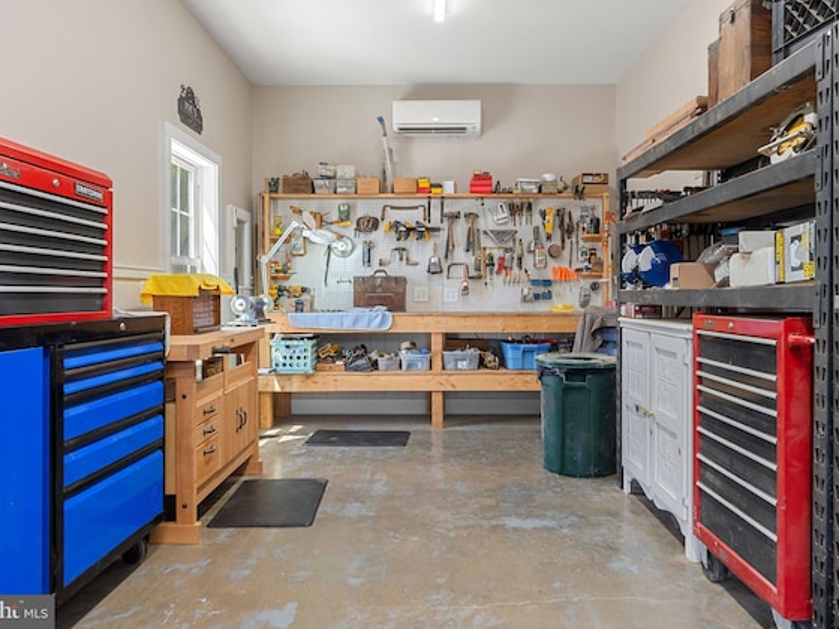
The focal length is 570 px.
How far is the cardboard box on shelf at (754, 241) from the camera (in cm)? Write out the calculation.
Endpoints: (738, 241), (774, 240)
Physical span ≈ 13.2 cm
Span in pixels = √((774 - 738)² + (241 - 240)²) = 36 px
Depth = focal length × physical span / span in pixels = 570 × 13.2 / 36 = 209.0 cm
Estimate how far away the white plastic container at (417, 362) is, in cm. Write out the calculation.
Endpoints: (400, 360), (430, 360)
Physical span ≈ 26.0 cm
Span in pixels = 430 - 400 = 30 px
Depth = focal length × physical span / span in pixels = 570 × 26.0 / 30 = 494.0 cm
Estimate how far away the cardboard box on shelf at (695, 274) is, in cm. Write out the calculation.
Endpoints: (669, 281), (715, 281)
Physical span ≈ 20.6 cm
Span in pixels = 715 - 669 = 46 px
Depth = focal length × physical span / span in pixels = 570 × 20.6 / 46 = 255.3 cm
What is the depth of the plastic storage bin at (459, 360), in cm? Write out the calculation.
Endpoints: (443, 361), (479, 358)
Physical span ≈ 31.9 cm
Span in pixels = √((479 - 443)² + (361 - 358)²) = 36 px
Depth = focal length × physical span / span in pixels = 570 × 31.9 / 36 = 505.1 cm
